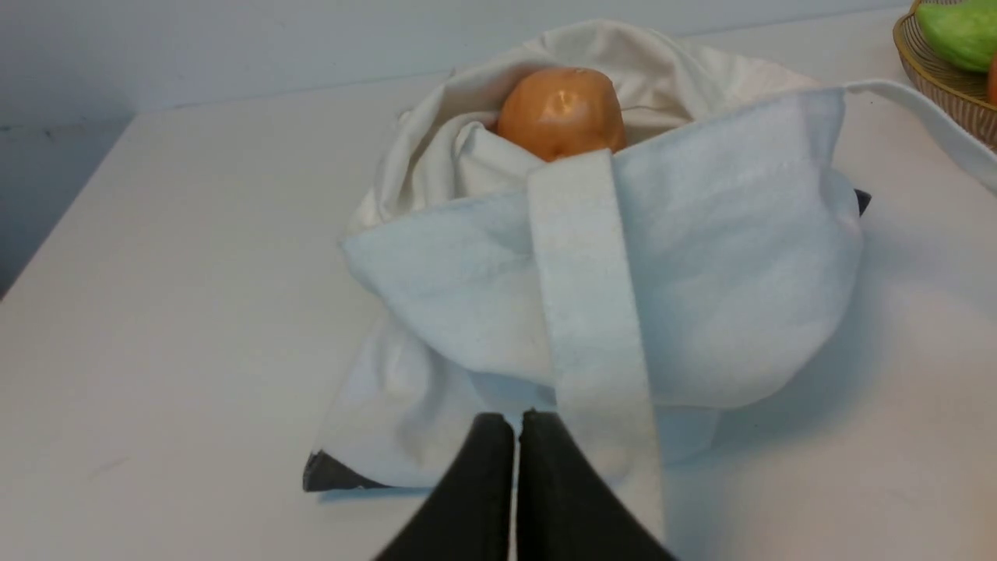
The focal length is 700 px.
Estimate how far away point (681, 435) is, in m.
0.267
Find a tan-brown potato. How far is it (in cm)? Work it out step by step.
Pixel: (562, 122)
Edges: (496, 123), (619, 104)
Size in pixels = √((619 − 496)² + (123 − 104)²) = 124 px
Real size ≈ 5.5 cm
Distance from the camera = focal length × real size / size in pixels = 700 × 5.5 / 124 = 31.0 cm
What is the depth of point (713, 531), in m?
0.241
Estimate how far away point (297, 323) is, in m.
0.350
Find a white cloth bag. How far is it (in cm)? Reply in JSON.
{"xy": [701, 258], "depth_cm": 21.8}
